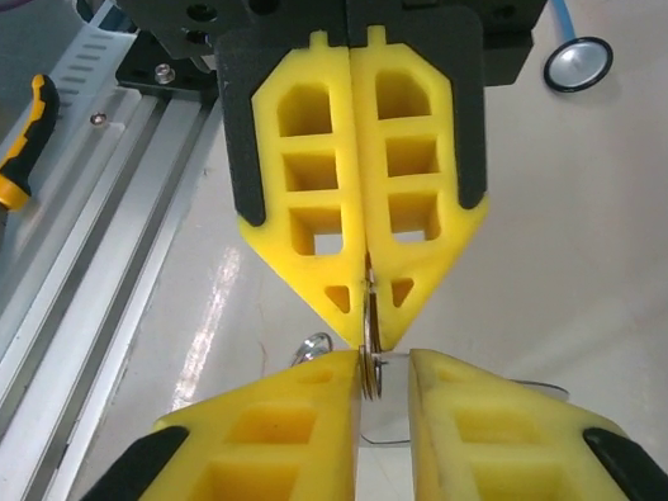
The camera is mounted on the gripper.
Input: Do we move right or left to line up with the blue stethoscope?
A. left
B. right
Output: B
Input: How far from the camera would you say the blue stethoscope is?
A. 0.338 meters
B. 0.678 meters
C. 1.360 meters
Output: A
